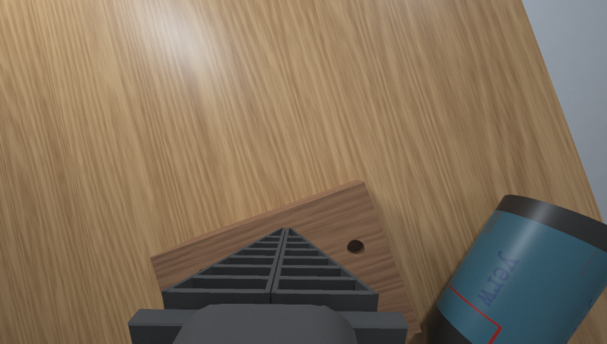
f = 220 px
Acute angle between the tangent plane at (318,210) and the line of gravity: 90°
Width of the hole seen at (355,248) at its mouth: 0.5 in
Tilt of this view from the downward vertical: 9°
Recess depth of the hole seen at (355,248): 0.5 in
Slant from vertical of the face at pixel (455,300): 11°
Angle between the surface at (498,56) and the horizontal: 0°
